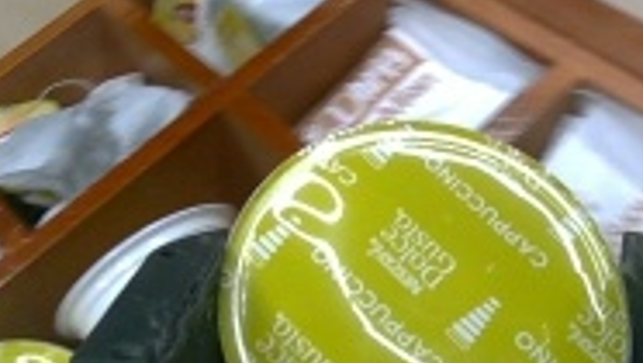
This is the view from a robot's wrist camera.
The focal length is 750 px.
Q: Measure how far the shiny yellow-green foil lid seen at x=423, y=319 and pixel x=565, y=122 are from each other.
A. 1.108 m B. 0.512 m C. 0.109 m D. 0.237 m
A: C
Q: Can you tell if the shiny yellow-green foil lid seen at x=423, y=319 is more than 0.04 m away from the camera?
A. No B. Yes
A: B
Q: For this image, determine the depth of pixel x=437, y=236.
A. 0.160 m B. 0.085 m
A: B
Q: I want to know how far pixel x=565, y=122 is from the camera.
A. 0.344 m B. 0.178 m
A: B
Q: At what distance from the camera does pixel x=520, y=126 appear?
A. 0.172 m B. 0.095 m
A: A
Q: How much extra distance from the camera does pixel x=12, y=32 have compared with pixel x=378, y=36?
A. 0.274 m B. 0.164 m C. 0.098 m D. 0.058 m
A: C
